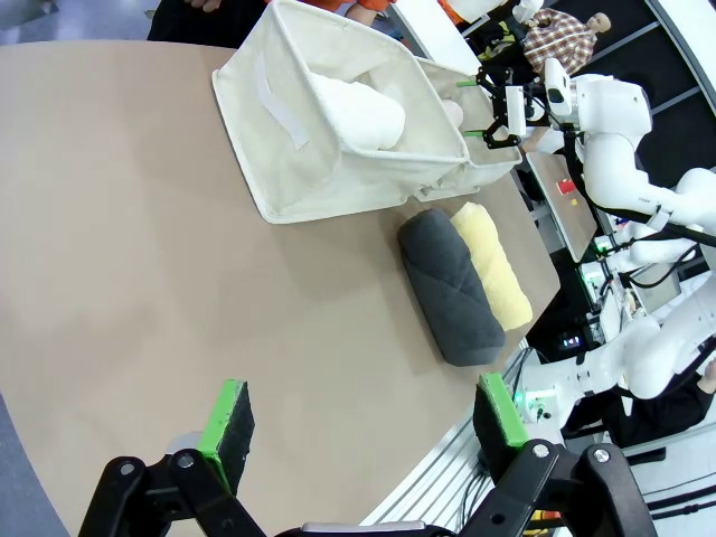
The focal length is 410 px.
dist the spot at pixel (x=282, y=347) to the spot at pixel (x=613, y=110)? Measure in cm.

59 cm.

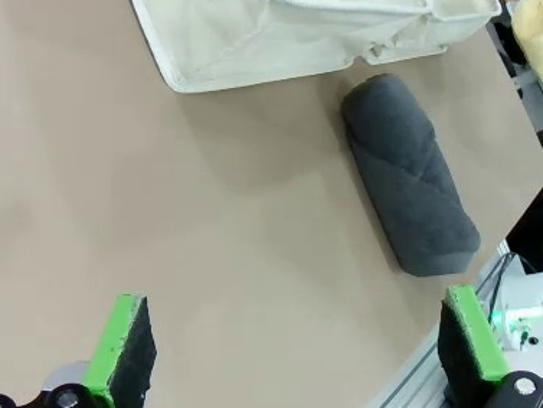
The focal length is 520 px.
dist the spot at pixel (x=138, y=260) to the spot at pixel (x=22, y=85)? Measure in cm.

15 cm.

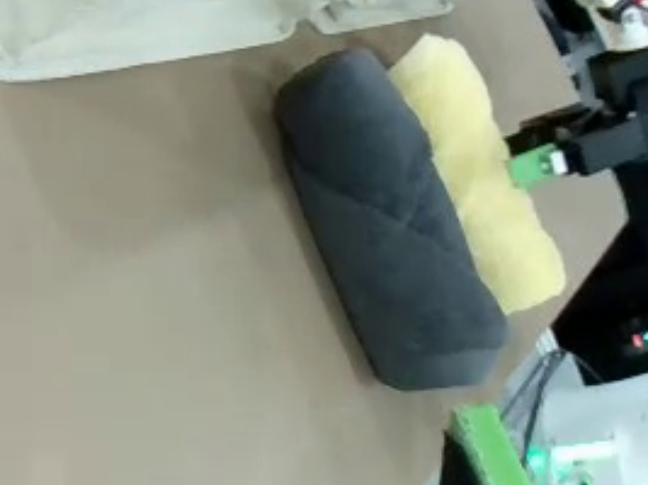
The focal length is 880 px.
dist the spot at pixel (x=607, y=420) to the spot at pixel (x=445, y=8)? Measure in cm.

53 cm.

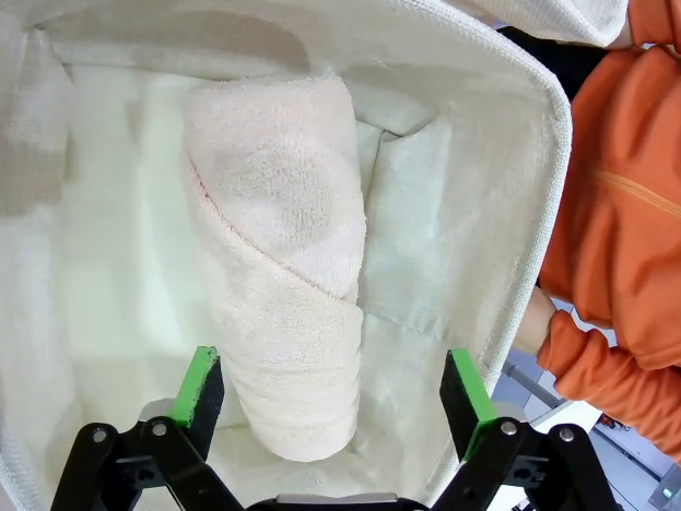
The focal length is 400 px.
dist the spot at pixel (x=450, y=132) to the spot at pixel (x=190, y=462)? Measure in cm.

20 cm.

